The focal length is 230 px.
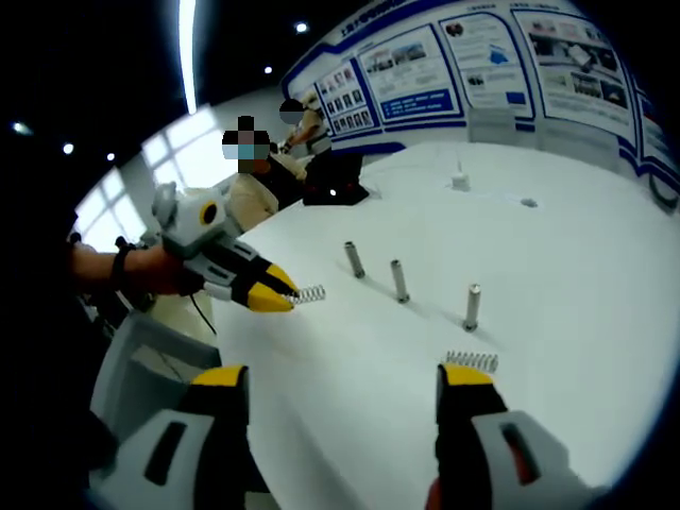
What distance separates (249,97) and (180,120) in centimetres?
147.5

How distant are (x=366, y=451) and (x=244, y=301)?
185mm

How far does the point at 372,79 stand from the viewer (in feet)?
6.66

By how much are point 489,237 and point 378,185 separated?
0.41m

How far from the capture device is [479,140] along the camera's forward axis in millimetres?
1365

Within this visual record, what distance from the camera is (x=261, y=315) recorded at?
0.33 metres

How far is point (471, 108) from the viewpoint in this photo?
4.372 feet

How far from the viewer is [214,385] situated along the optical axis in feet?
0.23

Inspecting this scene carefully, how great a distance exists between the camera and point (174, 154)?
293.3 centimetres

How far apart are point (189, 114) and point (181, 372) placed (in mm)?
4344

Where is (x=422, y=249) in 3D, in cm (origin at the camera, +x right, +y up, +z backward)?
(12.2, 2.2, -33.2)

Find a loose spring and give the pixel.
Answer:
[473,362]

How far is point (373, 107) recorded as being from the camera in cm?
236.4

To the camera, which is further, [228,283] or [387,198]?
[387,198]

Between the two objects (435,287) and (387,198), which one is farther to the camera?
(387,198)

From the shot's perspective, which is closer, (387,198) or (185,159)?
(387,198)

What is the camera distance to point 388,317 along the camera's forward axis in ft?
0.83

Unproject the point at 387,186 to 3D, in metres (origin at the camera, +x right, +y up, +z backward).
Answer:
(0.125, 0.221, -0.605)
